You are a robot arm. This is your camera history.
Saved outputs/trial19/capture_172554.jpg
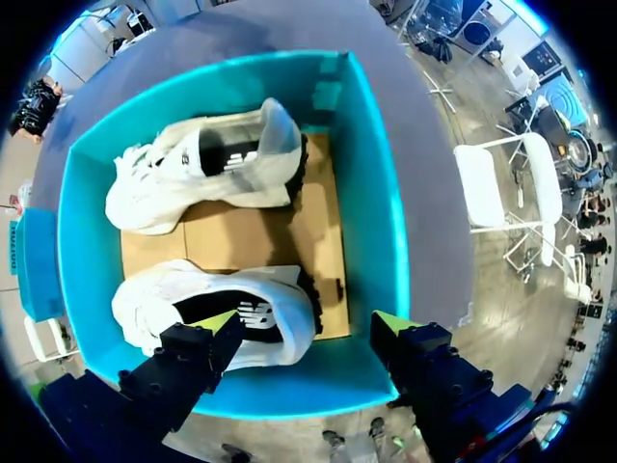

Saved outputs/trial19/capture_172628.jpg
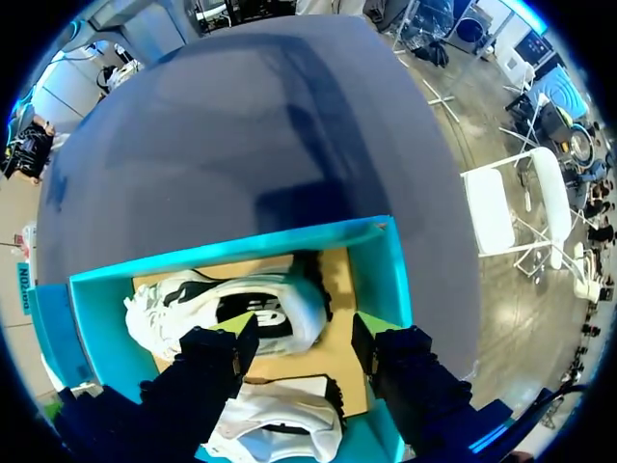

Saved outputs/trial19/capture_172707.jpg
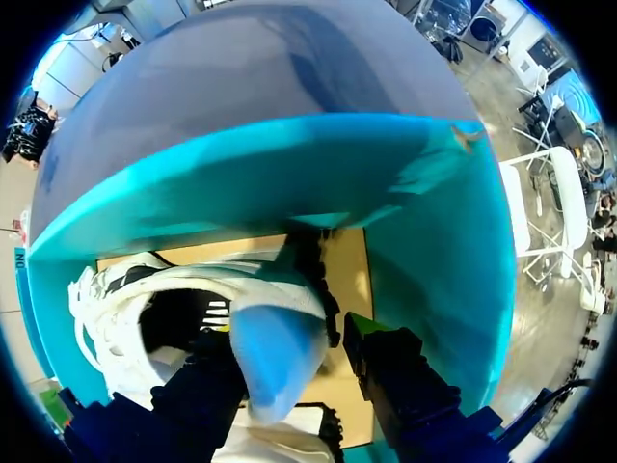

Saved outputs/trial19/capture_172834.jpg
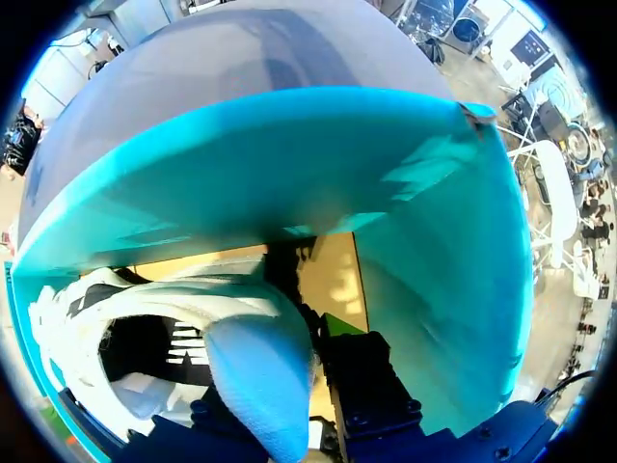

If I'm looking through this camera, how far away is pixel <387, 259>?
109mm
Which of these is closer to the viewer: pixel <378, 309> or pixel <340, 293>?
pixel <378, 309>
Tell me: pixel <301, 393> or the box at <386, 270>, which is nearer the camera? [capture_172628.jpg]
the box at <386, 270>
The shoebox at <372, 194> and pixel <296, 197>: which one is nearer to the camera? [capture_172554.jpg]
the shoebox at <372, 194>
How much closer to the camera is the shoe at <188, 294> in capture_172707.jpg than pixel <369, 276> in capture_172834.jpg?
22mm
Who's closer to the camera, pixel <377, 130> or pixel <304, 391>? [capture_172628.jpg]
pixel <304, 391>
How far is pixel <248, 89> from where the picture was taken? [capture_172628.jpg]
287mm
